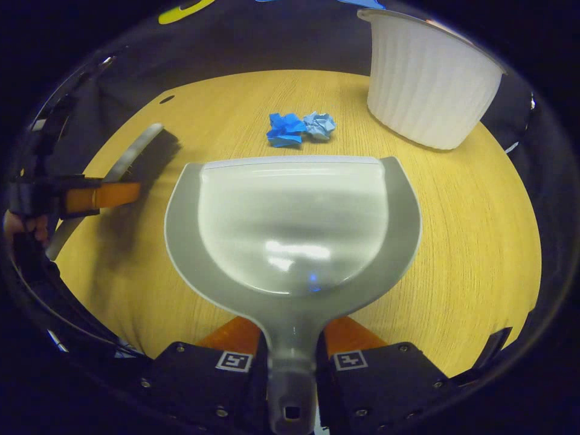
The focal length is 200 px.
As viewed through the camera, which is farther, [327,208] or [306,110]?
[306,110]

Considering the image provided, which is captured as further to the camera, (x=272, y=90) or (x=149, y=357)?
(x=272, y=90)

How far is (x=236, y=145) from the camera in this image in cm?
26.0

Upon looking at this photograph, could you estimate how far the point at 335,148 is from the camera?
249 mm

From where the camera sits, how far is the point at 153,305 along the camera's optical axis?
6.46 inches

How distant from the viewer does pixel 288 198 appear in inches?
6.83

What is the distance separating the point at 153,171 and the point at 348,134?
0.305 metres

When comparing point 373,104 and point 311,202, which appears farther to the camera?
point 373,104

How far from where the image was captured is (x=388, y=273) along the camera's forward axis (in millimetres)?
120

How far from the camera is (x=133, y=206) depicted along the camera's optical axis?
0.226 metres

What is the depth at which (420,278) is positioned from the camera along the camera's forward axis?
0.531ft

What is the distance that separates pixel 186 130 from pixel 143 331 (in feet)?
1.199

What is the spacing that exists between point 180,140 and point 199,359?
0.349 meters

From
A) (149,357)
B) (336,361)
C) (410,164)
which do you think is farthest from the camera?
(410,164)

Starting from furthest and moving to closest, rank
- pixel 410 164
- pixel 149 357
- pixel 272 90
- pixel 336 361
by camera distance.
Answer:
1. pixel 272 90
2. pixel 410 164
3. pixel 149 357
4. pixel 336 361

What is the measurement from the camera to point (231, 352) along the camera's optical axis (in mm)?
66

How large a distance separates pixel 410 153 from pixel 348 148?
0.320ft

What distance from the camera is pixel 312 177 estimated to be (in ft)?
0.577

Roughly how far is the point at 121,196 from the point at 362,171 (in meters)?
0.286

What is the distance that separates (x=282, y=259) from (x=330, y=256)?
0.125ft

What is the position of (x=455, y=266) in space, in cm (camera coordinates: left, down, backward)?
(-19.1, 5.6, -16.2)

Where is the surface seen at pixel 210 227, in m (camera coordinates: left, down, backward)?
(0.070, 0.009, -0.165)

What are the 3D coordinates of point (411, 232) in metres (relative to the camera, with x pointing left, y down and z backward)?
(-0.089, 0.010, -0.126)
